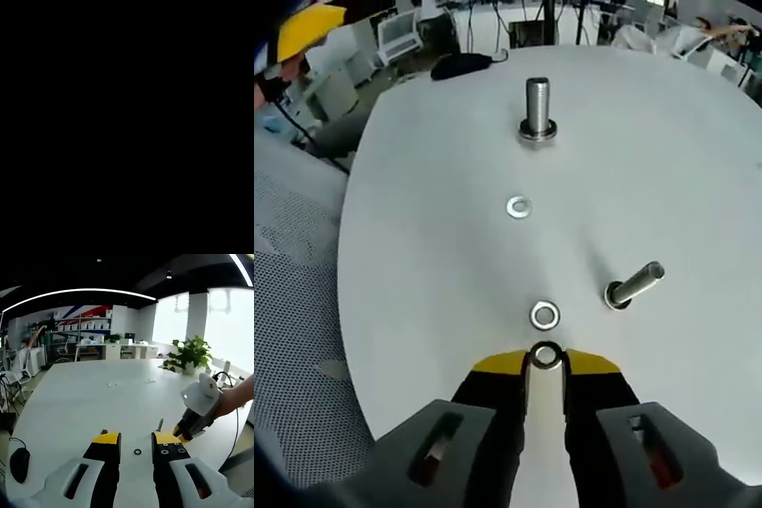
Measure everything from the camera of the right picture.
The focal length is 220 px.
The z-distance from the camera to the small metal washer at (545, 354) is thirteen centimetres.
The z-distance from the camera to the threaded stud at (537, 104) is fifteen centimetres.
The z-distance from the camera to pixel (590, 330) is thirteen centimetres.
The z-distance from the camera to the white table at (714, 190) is sixteen centimetres.
